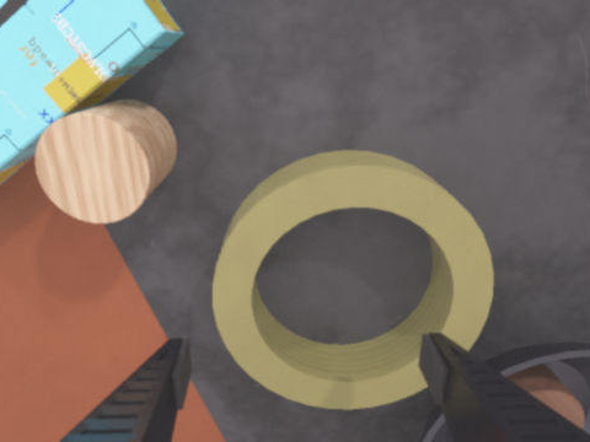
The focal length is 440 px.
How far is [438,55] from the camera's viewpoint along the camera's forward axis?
0.519 ft

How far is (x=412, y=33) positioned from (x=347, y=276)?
98 millimetres

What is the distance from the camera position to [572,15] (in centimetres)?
15.5

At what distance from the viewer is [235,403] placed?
8.42 inches

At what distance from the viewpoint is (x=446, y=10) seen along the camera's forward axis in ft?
0.501

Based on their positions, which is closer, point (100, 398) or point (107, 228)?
point (107, 228)

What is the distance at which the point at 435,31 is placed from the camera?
155 mm

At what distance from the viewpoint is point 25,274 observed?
0.609 feet

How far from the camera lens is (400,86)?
6.36 inches

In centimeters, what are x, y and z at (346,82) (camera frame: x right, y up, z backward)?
(1.8, 5.0, -16.0)

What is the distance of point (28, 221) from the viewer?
0.580 ft

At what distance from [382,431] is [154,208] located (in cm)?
15.8

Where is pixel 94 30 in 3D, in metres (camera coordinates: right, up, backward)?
(-0.058, 0.055, -0.125)

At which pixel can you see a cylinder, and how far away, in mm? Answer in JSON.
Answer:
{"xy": [105, 160], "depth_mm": 129}

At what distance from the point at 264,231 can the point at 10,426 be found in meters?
0.178

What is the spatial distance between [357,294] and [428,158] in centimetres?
6.5

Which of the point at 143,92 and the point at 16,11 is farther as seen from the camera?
the point at 143,92
